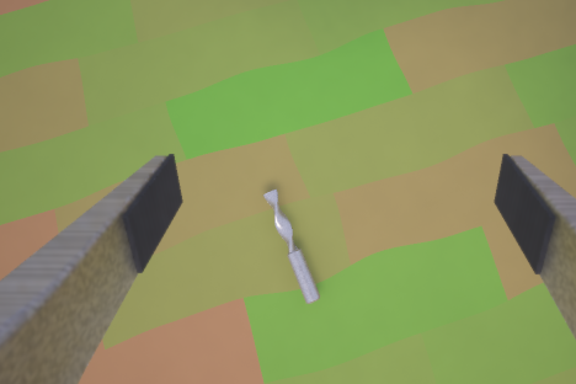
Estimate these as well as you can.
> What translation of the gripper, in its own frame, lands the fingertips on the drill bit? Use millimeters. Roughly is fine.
Left by 29mm, down by 136mm, forward by 125mm.
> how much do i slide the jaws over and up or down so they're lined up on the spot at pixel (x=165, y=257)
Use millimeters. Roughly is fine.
Left by 123mm, down by 147mm.
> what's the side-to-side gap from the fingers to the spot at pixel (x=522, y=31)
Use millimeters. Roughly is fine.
Right by 146mm.
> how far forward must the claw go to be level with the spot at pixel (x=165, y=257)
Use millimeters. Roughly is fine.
~130mm.
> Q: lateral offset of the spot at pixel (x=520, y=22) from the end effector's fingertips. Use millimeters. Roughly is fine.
Right by 145mm.
